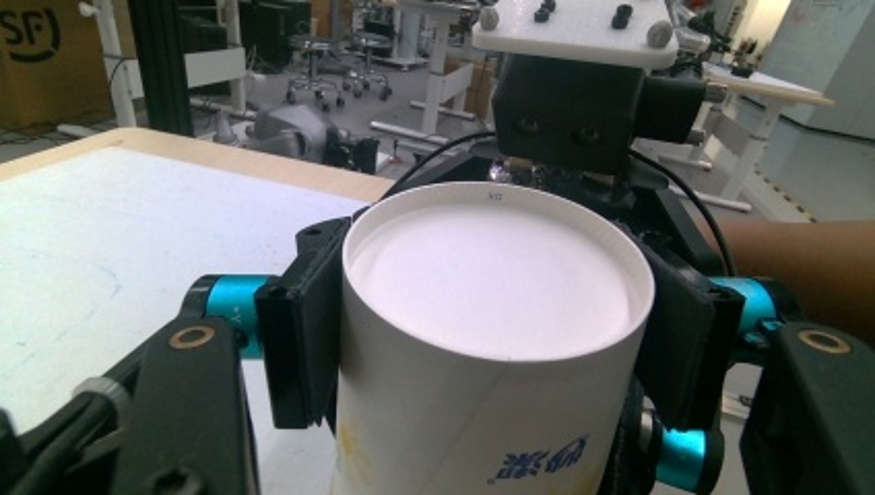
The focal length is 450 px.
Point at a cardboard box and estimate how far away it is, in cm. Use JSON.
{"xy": [52, 73], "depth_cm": 187.8}
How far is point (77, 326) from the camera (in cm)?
26.8
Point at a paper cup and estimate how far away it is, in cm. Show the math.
Position in the image: (500, 283)
Endpoints: (343, 335), (636, 349)
Span in the image = sqrt((636 - 343)^2 + (349 - 335)^2) = 293 px
Actual span: about 4.6 cm
Depth = focal length * actual span / span in the image = 450 * 4.6 / 293 = 7.1 cm
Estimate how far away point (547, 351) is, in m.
0.062
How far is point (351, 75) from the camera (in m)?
3.485
